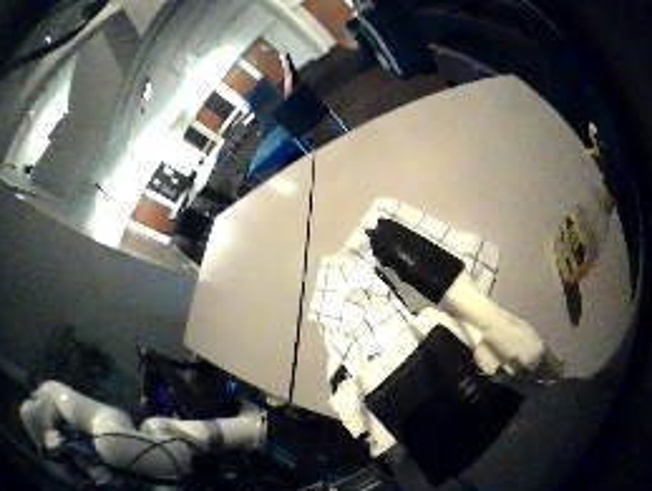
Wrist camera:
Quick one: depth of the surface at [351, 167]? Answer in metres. 0.581
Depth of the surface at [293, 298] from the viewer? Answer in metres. 0.485
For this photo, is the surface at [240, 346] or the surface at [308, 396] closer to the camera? surface at [308, 396]
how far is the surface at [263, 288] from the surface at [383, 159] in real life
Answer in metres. 0.531
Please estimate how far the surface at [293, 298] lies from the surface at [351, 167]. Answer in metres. 0.429
